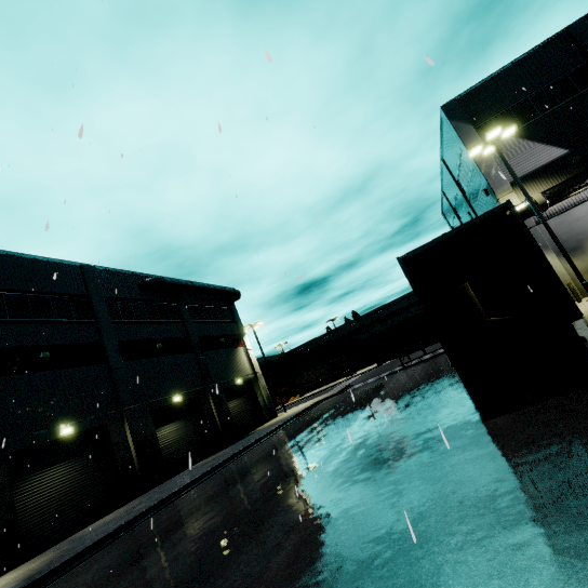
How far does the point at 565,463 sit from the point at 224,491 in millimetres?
10954

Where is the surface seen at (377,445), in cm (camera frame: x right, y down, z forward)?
(224, 405, 909)

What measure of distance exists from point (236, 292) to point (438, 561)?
34910 mm

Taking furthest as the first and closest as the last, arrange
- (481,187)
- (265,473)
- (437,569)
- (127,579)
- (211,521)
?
(481,187)
(265,473)
(211,521)
(127,579)
(437,569)

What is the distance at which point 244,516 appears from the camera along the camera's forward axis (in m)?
8.29

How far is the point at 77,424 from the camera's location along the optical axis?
61.8 ft

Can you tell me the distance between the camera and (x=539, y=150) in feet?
67.4

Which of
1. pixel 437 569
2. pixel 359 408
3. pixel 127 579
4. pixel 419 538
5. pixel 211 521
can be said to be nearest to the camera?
pixel 437 569

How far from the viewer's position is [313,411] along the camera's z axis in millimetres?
27058

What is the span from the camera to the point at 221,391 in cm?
3000

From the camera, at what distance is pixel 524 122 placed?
830 inches

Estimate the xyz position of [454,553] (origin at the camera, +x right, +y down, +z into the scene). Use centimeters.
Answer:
(172, 277, 361)

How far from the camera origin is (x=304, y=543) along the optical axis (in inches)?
215

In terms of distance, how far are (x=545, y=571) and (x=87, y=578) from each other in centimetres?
1087

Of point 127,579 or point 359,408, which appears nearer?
point 127,579

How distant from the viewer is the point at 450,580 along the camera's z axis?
3267 millimetres

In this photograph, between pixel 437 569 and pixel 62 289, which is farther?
pixel 62 289

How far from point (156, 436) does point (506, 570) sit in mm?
23173

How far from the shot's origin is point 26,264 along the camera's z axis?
812 inches

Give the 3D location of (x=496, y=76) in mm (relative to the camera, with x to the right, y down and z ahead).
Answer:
(13183, -14084, 21838)

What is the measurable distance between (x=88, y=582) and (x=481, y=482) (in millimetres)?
9749

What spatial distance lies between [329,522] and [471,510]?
2529 mm

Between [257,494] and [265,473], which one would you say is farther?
[265,473]
